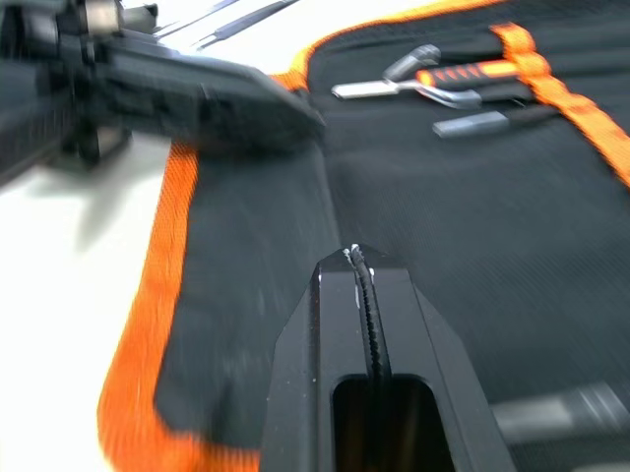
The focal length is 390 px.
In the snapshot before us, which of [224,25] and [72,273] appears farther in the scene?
[224,25]

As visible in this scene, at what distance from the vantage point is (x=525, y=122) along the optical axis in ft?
0.455

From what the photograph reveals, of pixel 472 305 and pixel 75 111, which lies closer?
pixel 472 305

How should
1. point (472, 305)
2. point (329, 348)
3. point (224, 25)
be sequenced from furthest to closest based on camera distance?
point (224, 25), point (472, 305), point (329, 348)

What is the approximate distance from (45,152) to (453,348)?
0.137 metres

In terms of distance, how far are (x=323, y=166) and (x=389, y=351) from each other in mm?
86

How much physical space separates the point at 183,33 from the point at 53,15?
0.116 meters

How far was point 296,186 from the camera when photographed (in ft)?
0.433

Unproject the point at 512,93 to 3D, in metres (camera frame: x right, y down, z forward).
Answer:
(0.074, -0.052, 0.144)

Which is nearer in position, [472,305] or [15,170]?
[472,305]

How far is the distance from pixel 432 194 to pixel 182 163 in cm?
8.9

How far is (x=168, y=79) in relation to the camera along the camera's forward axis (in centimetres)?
12.6

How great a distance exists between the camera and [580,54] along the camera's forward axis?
155 millimetres

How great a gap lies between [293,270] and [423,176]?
5.1cm

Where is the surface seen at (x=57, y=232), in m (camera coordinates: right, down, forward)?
(-0.094, 0.000, 0.140)

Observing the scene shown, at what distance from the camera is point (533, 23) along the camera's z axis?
0.562ft

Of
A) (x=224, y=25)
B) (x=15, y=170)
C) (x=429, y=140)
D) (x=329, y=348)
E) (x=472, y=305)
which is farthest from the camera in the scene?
(x=224, y=25)

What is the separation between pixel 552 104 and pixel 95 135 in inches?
6.65

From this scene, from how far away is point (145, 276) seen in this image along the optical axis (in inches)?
4.59

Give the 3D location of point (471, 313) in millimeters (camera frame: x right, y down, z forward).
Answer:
(38, 20, 94)

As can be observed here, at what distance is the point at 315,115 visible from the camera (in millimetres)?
140

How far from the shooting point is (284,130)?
0.136 m

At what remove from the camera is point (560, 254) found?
0.102m
